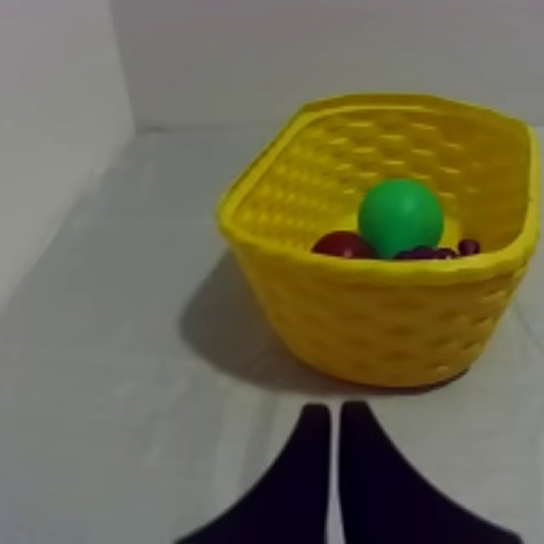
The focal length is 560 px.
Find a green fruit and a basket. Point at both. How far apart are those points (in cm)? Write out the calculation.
Green fruit: pixel (400, 211), depth ~ 38.6 cm
Basket: pixel (387, 321), depth ~ 28.7 cm
Difference in the image plane ~ 7.1 cm
Depth difference = 38.6 - 28.7 = 9.9 cm
Distance = sqrt(difference in the image plane**2 + depth difference**2) = sqrt(7.1**2 + 9.9**2) = 12.2 cm
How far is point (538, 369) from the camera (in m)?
0.334
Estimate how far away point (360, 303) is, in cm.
28.1
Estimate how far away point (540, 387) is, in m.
0.323
